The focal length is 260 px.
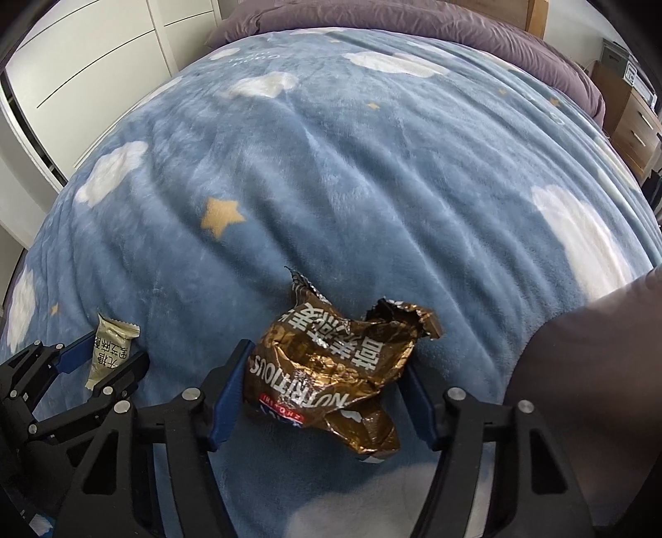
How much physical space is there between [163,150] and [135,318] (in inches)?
7.85

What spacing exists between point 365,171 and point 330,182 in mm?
29

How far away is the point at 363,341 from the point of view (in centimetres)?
9.6

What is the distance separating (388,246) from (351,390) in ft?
0.282

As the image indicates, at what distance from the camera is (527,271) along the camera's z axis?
13.2 centimetres

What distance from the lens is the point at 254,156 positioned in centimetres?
18.7

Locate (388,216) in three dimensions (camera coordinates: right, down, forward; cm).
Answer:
(4.0, -3.7, 15.0)

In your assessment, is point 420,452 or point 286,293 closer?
point 420,452

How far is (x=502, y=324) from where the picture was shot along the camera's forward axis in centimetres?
12.1

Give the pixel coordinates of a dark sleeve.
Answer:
(579,372)

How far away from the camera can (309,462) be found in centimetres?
9.8

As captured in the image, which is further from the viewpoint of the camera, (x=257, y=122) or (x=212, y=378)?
(x=257, y=122)

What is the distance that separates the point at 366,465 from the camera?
0.309ft

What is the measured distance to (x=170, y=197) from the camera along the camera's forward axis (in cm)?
17.9

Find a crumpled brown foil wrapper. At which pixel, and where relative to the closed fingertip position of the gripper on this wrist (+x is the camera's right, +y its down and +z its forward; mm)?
(331, 364), offset (2, -5, -42)

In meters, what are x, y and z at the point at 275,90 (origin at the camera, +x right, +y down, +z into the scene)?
(-0.060, -0.234, 0.254)

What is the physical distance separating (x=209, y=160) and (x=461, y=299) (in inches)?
8.83

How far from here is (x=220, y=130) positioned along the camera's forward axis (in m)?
0.220

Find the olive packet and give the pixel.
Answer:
(110, 351)

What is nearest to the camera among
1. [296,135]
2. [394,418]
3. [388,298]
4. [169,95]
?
[394,418]
